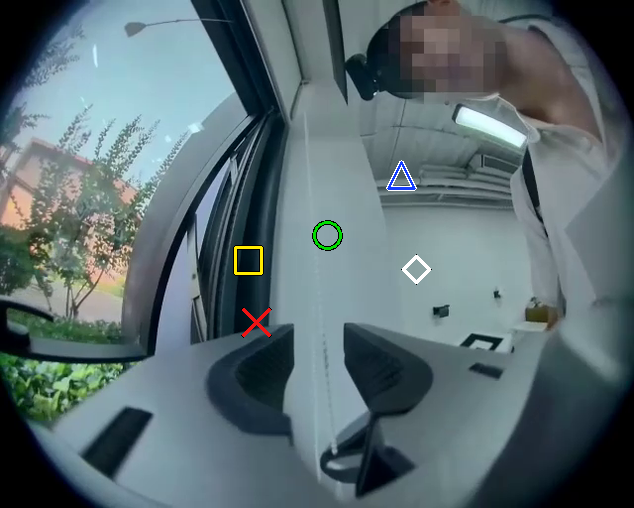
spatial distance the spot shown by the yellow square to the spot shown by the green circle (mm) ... 153
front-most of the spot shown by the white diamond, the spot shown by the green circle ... spot shown by the green circle
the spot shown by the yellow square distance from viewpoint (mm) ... 255
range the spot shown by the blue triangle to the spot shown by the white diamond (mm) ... 1311
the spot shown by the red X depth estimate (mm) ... 220
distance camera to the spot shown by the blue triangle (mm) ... 1782
